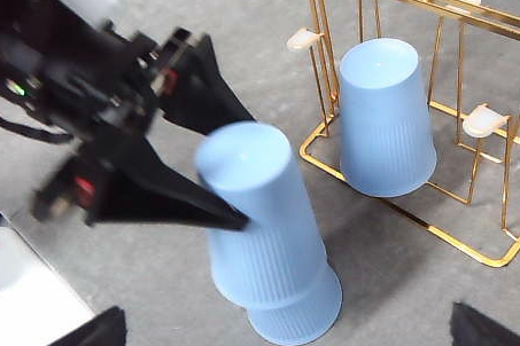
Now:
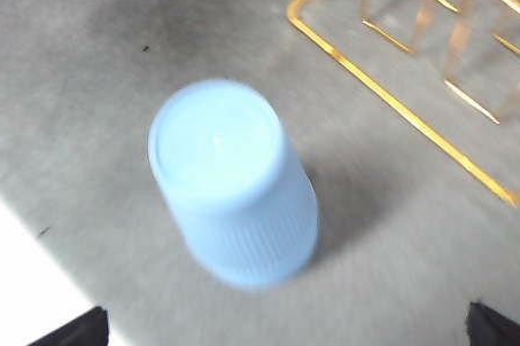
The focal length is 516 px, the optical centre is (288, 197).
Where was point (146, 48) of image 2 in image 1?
hidden
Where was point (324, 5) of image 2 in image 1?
[326, 143]
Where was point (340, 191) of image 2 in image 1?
[352, 275]
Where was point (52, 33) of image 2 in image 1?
hidden
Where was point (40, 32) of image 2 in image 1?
hidden
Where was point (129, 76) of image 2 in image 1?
hidden
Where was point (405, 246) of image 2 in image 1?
[410, 312]
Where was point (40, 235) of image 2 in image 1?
hidden
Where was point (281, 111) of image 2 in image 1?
hidden
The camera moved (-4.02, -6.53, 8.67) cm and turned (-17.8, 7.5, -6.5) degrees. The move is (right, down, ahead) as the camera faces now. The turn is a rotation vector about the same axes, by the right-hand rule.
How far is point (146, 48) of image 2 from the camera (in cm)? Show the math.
Same point in image 1: hidden, so can't triangulate
Depth ≈ 40.2 cm
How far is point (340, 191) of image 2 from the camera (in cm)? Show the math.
Same point in image 1: (352, 275)
Lens distortion: small
Corrected for the turn = (352, 275) rotated by (17.8, -7.5, 6.5) degrees = (284, 116)
Shift in y = 116 − 191 = -75 px
Pixels from centre = 116 − 197 = -81 px
Depth = (focal length × move down − pixels from centre × move ahead) ÷ shift = (516 × (-6.53) − (-81) × 8.67) ÷ (-75) = (-3369.48 − (-702.27)) ÷ (-75) = -2667.21 ÷ (-75) = 35.6 cm
